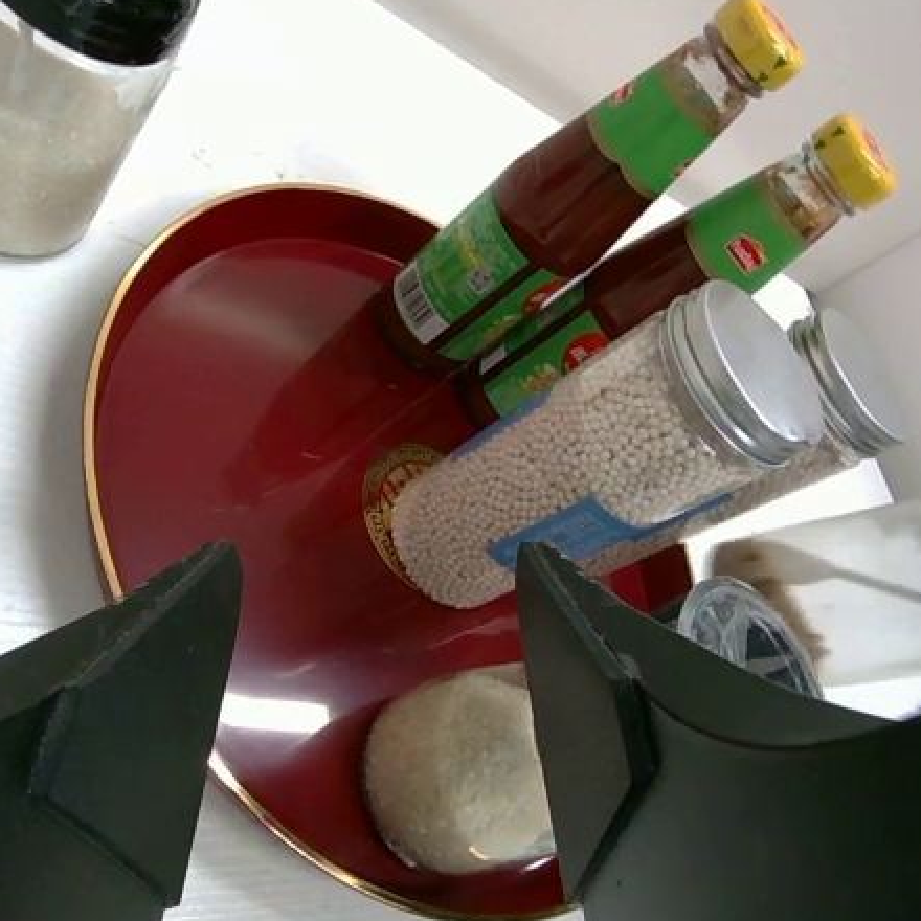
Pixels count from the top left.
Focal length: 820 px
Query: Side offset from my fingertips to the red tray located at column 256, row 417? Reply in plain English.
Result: Estimate: 50 mm to the left.
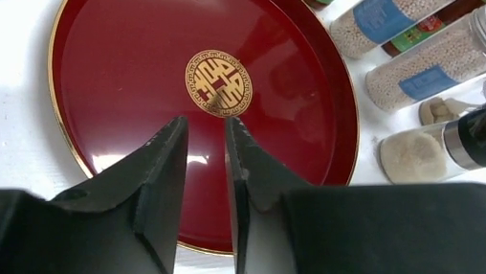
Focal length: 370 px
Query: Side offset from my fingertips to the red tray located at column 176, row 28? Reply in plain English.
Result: Estimate: 34 mm to the left.
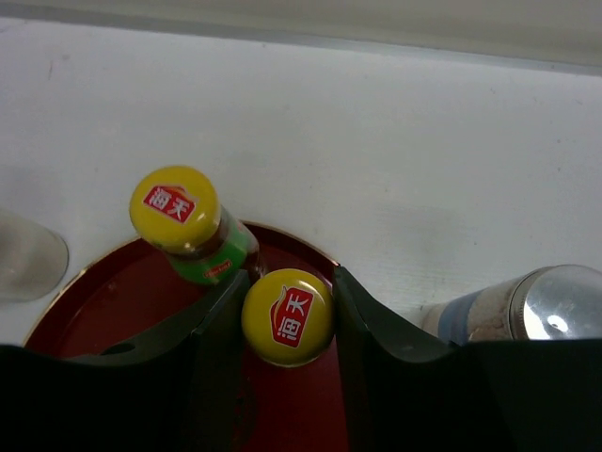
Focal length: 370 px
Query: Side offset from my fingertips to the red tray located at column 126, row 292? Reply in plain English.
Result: Estimate: 146 mm to the left.
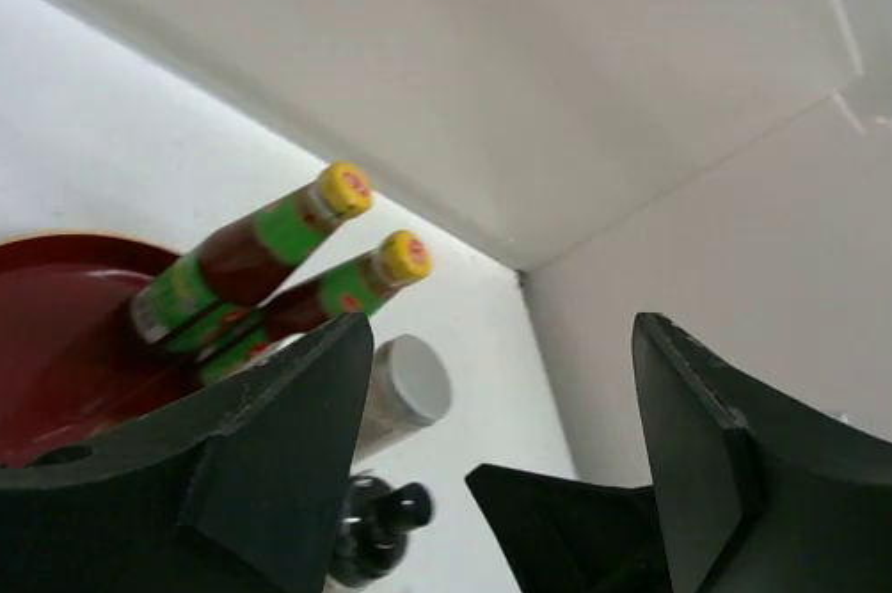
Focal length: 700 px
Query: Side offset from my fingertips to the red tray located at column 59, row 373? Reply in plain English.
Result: Estimate: 264 mm to the left.
